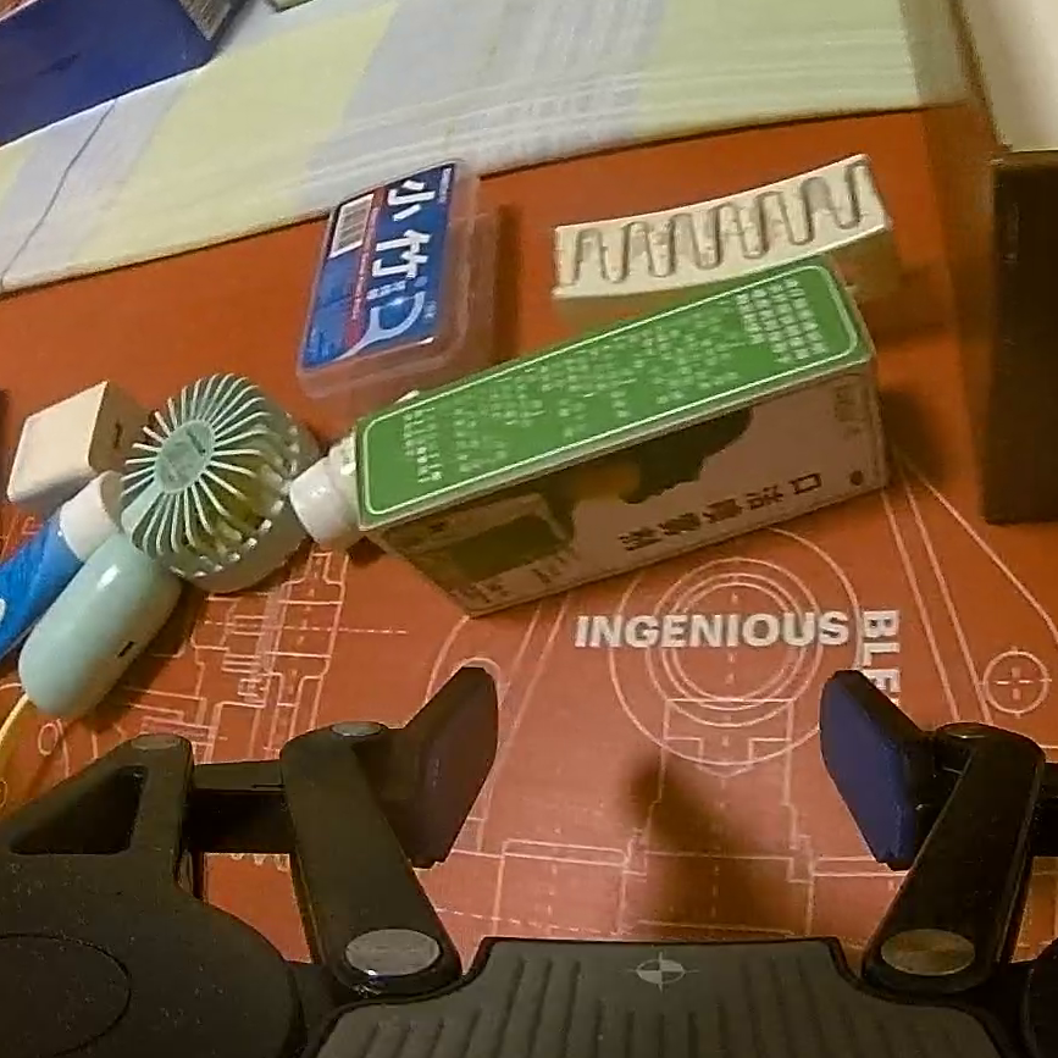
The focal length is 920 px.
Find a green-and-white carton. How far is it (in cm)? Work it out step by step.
Location: (719, 416)
Opposite edges: (369, 536), (872, 363)
Size in pixels = √((872 − 369)² + (536 − 363)²) = 532 px
True size ≈ 11.2 cm
Depth = focal length × true size / size in pixels = 920 × 11.2 / 532 = 19.4 cm
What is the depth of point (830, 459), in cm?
20.4
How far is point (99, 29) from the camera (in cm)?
41.8
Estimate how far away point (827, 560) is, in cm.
21.7
